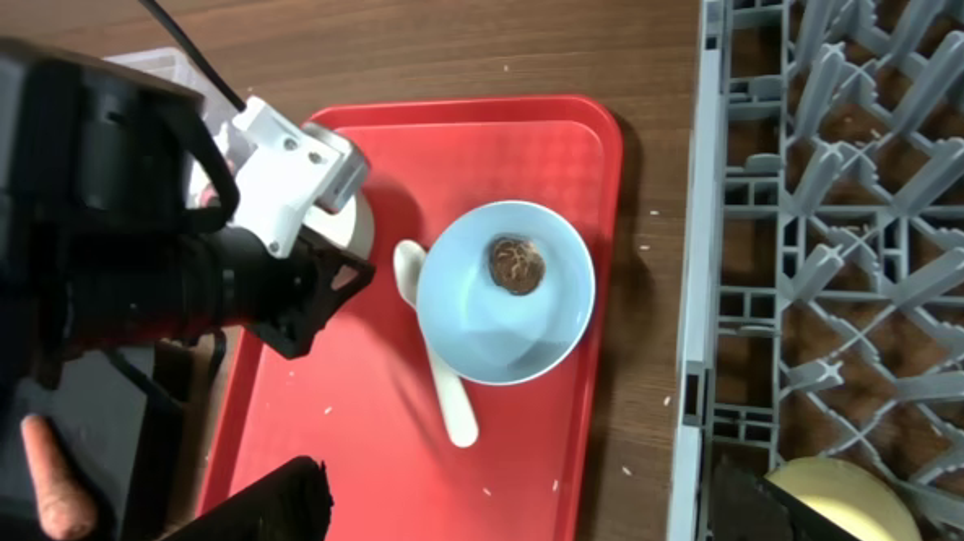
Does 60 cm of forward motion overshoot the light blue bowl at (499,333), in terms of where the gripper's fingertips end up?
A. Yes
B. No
A
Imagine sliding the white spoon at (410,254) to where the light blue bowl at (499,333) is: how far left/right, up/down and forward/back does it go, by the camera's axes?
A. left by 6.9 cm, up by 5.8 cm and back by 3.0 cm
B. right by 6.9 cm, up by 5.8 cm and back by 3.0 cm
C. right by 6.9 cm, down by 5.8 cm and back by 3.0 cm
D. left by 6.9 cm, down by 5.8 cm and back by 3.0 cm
C
